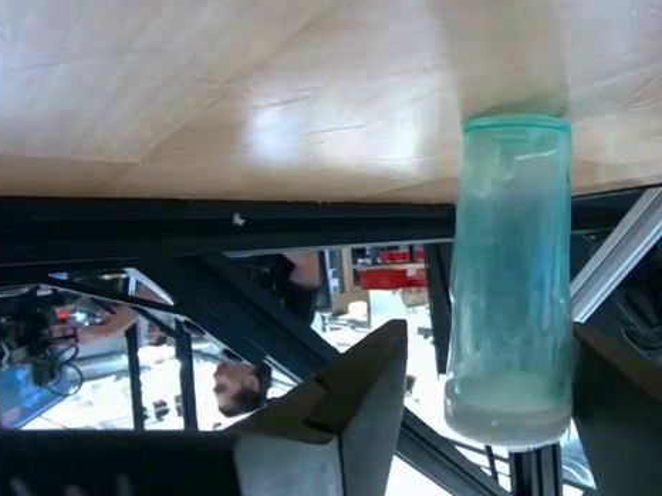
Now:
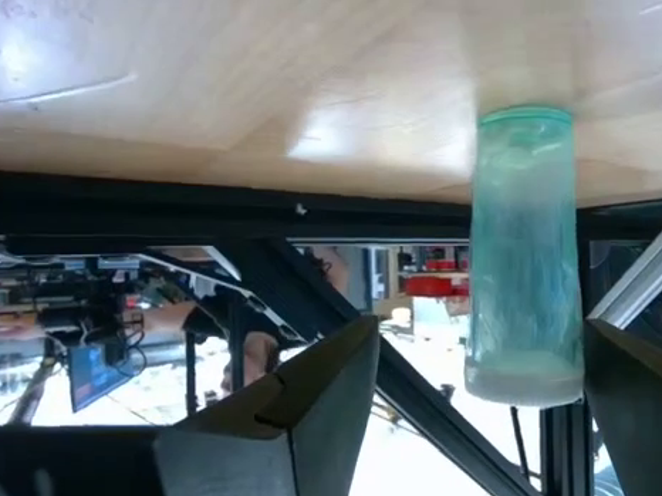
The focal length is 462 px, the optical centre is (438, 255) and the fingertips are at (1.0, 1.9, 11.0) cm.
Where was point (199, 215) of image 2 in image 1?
[114, 234]
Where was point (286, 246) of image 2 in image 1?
[224, 262]
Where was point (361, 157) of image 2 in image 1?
[307, 163]
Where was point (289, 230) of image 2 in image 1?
[227, 244]
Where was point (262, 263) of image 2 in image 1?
[196, 283]
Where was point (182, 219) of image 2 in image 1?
[93, 240]
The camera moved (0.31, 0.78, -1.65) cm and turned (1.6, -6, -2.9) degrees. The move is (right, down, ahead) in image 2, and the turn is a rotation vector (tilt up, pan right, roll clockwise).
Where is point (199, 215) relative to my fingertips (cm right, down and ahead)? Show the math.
In image 1: (114, 234)
Lens distortion: small
Without the rotation = (114, 234) rotated by (-1.6, 6, 2.9) degrees = (183, 234)
Parallax in y = 234 - 215 = 19 px
Pixels from centre = 234 - 255 = -21 px
Depth = (focal length * move down - pixels from centre * move ahead) / parallax = (462 * 0.78 - (-21) * (-1.65)) / 19 = (360.36 - 34.65) / 19 = 325.71 / 19 = 17.1 cm
Right of the camera = (x - centre x) * depth / focal length = (199 - 438) * 17.1 / 462 = -8.8 cm
Down from the camera = (y - centre y) * depth / focal length = (215 - 255) * 17.1 / 462 = -1.5 cm
Offset = (right, down, depth) - fingertips = (-8.8, -1.5, 17.1) - (1.0, 1.9, 11.0) = (-9.8, -3.4, 6.1) cm
Would closing now pinch that exact spot? no
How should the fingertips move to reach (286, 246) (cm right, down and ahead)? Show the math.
In image 1: (224, 262)
Lens distortion: small
Without the rotation = (224, 262) rotated by (-1.6, 6, 2.9) degrees = (280, 265)
Parallax in y = 265 - 246 = 19 px
Pixels from centre = 265 - 255 = 10 px
Depth = (focal length * move down - pixels from centre * move ahead) / parallax = (462 * 0.78 - 10 * (-1.65)) / 19 = (360.36 - (-16.5)) / 19 = 376.86 / 19 = 19.8 cm
Right of the camera = (x - centre x) * depth / focal length = (286 - 438) * 19.8 / 462 = -6.5 cm
Down from the camera = (y - centre y) * depth / focal length = (246 - 255) * 19.8 / 462 = -0.4 cm
Offset = (right, down, depth) - fingertips = (-6.5, -0.4, 19.8) - (1.0, 1.9, 11.0) = (-7.5, -2.3, 8.8) cm
Would closing now pinch that exact spot? no
